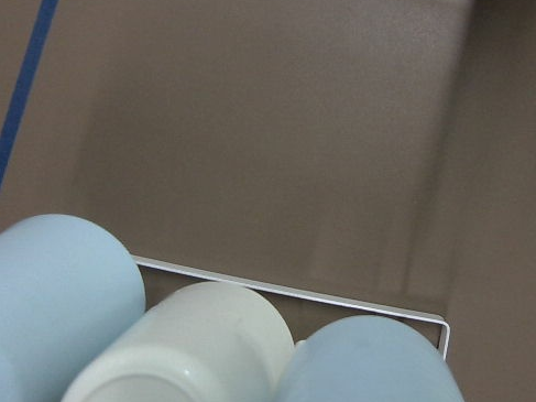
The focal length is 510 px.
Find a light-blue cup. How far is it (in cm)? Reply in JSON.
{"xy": [367, 380], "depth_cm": 15.3}
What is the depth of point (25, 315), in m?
0.168
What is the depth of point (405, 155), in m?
0.314
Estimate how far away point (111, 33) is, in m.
0.317
